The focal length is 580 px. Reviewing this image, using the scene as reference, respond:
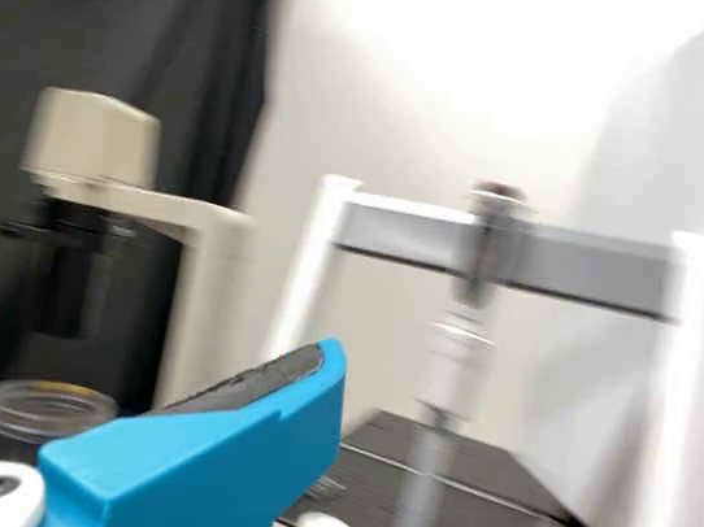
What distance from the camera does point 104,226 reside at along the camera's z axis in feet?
1.382

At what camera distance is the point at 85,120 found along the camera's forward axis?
40.1cm

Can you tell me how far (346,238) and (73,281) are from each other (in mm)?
202

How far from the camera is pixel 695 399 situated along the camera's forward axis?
382 mm

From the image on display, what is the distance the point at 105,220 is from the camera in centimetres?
42.1

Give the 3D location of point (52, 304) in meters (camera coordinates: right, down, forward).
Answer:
(-0.217, 0.030, 0.418)

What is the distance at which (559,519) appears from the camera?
562 mm

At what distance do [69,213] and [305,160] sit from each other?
57.9 centimetres

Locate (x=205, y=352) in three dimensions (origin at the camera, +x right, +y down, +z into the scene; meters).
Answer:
(-0.097, 0.059, 0.383)

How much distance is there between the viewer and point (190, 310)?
384mm

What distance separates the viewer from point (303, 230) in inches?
37.52

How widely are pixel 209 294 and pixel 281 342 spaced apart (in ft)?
0.211

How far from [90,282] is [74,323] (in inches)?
1.28

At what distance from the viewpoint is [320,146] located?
0.956m

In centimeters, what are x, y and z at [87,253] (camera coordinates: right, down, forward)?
(-19.2, -0.7, 42.1)

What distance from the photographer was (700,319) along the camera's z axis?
390 mm
